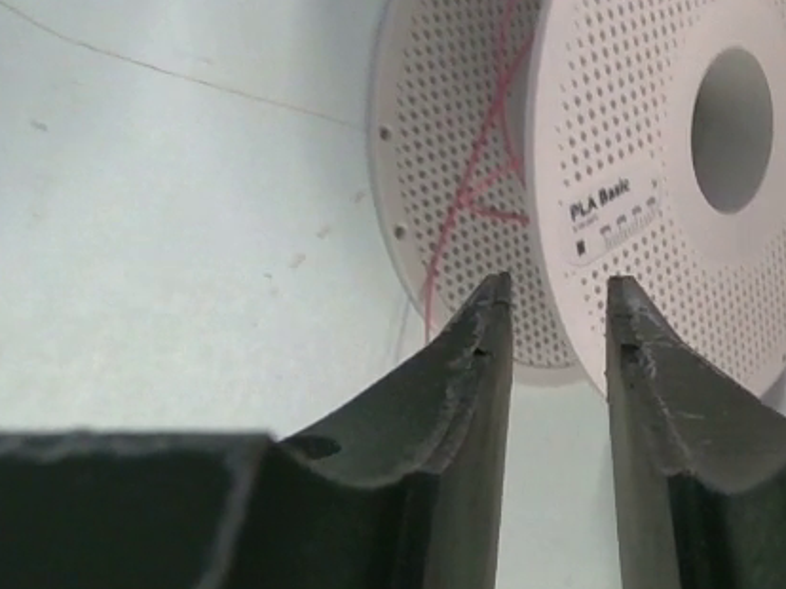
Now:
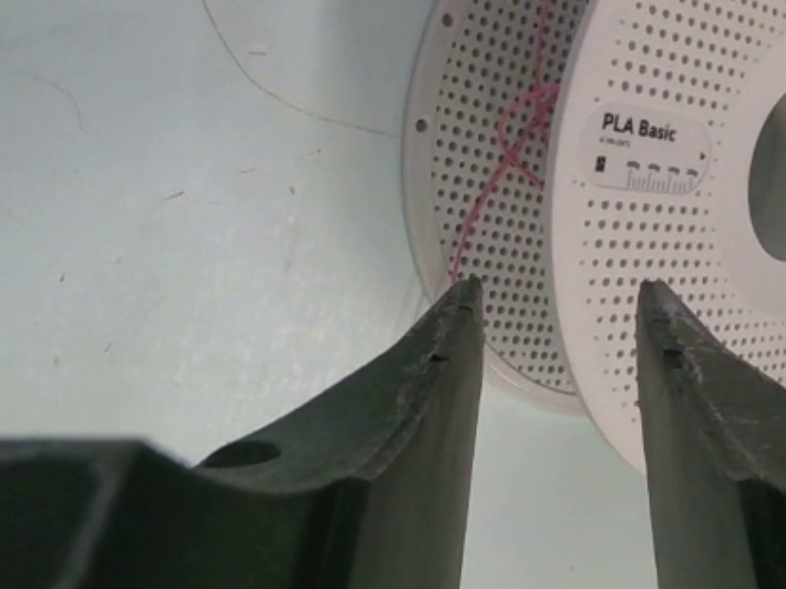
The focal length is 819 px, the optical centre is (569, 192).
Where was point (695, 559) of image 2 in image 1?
on the gripper
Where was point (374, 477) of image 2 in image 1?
on the gripper
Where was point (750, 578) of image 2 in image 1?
on the gripper
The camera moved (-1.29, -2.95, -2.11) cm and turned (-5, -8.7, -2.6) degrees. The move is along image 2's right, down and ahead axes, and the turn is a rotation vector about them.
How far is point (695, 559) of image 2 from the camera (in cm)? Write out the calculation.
In image 1: it moves with the camera, so can't triangulate
Estimated depth ≈ 7.7 cm
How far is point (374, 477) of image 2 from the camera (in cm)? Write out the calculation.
In image 1: it moves with the camera, so can't triangulate
Estimated depth ≈ 6.2 cm
